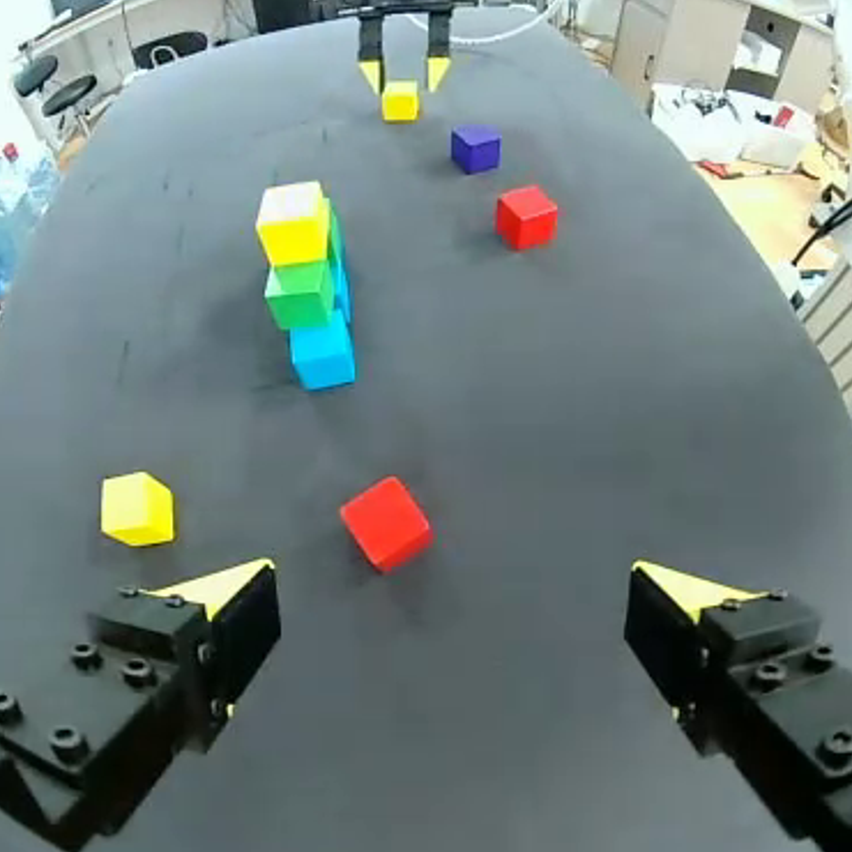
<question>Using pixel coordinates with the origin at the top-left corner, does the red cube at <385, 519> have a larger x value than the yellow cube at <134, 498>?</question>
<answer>yes</answer>
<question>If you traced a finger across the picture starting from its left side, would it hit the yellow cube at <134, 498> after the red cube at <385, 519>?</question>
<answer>no</answer>
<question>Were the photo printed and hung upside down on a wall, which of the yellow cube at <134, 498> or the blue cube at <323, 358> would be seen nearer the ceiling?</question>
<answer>the yellow cube</answer>
